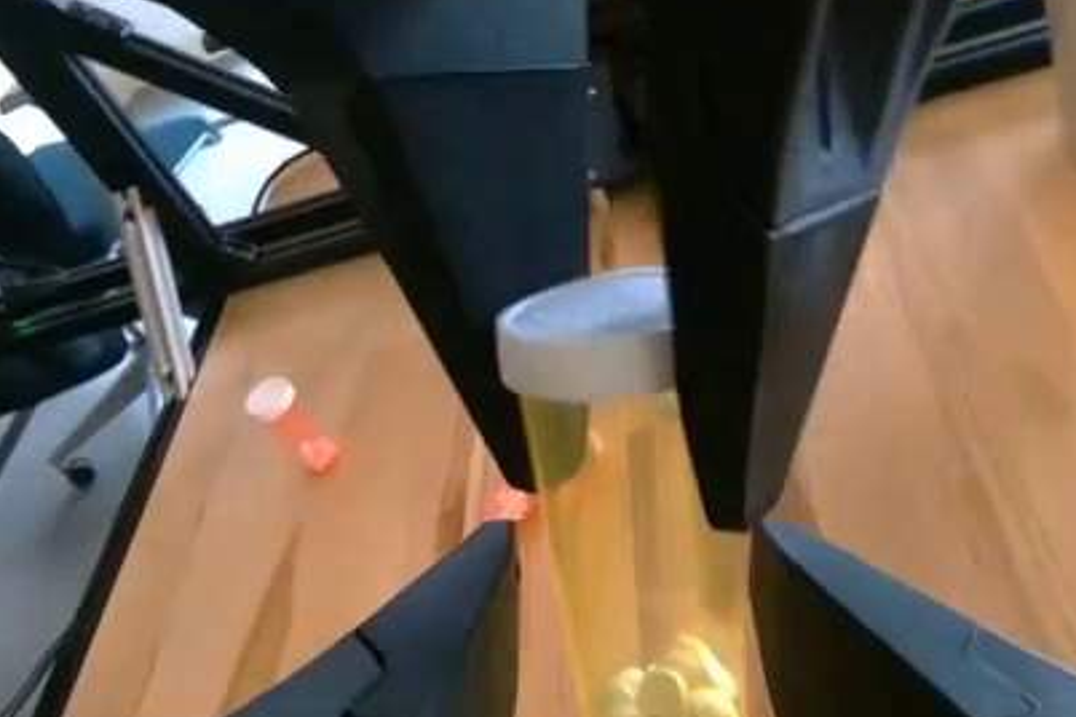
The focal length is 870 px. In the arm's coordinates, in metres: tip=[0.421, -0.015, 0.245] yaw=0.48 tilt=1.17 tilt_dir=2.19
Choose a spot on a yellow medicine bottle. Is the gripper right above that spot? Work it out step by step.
Yellow medicine bottle: at (614, 589)
Where the gripper would land: (651, 553)
Offset right in the image ≈ -0.005 m
Offset up in the image ≈ -0.007 m
Image right, in the arm's axes = (cos(yaw), sin(yaw)) = (cos(0.48), sin(0.48)) = (0.887, 0.462)
Image up, in the arm's axes = (-sin(yaw), cos(yaw)) = (-0.462, 0.887)
Move = offset right · image right + offset up · image up = -0.005 · (0.887, 0.462) + (-0.007) · (-0.462, 0.887) = (-0.001, -0.009) m
New position = tip + move = (0.421, -0.015) + (-0.001, -0.009) = (0.420, -0.024) m
Length of the move = √((-0.001)² + (-0.009)²) = 0.009 m
Lined up (within 0.02 m)? 0.009 < 0.02, so yes
